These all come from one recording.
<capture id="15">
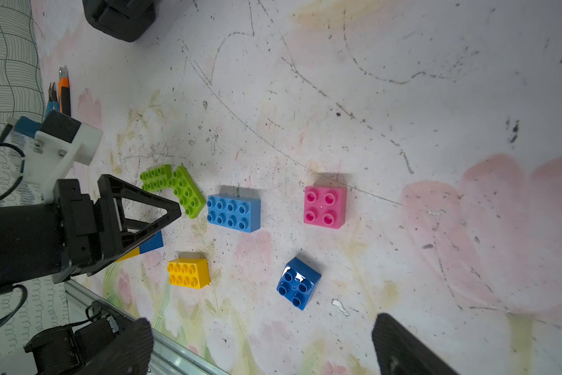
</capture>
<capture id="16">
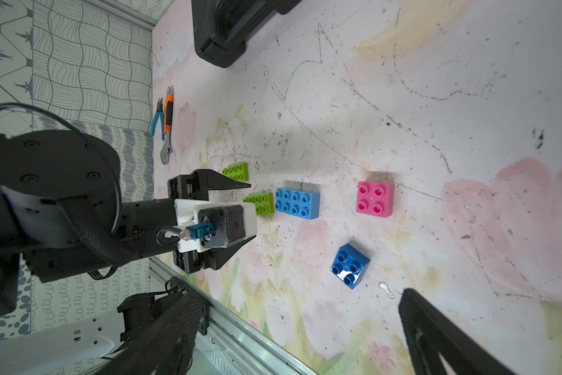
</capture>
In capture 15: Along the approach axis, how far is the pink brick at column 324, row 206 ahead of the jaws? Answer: Estimated 11.2cm.
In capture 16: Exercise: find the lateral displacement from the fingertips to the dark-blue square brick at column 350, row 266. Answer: Probably 5.7cm to the right.
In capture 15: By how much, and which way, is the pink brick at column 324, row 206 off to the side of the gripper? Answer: About 5.4cm to the right, I think.
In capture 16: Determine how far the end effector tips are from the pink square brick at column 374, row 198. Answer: It measures 14.6cm.
